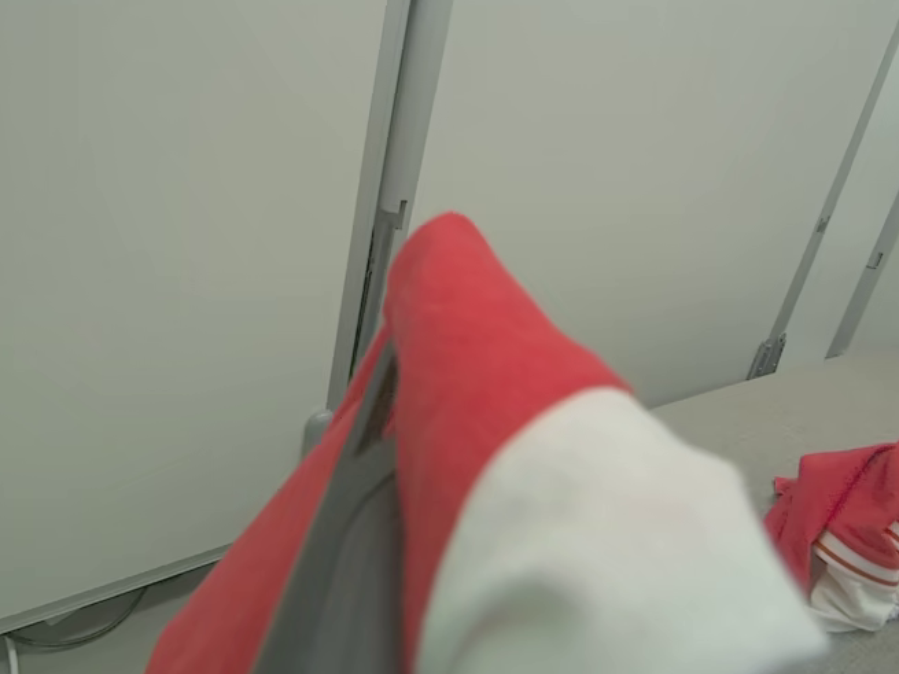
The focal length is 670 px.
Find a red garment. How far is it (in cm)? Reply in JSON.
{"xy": [876, 525], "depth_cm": 41.8}
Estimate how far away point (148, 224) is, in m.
0.581
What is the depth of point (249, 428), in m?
0.737
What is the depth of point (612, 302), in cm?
105.1
